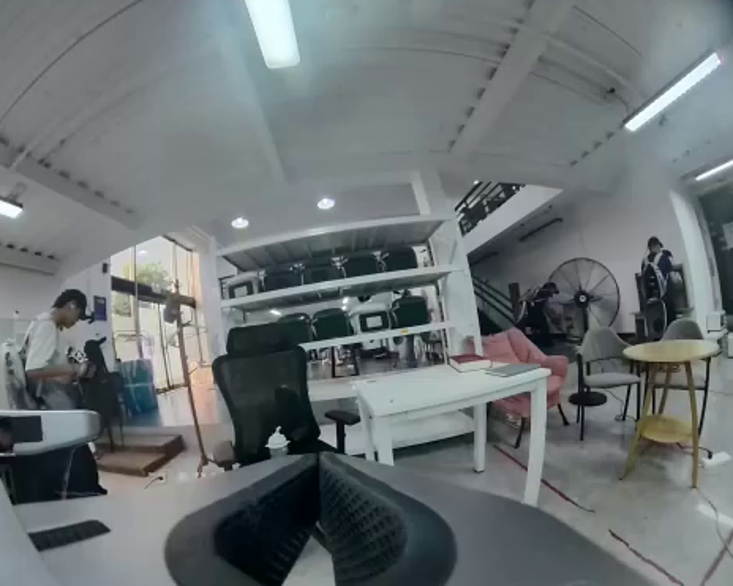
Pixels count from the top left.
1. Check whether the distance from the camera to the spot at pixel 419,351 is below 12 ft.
no
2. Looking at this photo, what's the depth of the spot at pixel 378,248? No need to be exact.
9 ft, roughly.
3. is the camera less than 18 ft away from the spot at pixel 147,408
yes
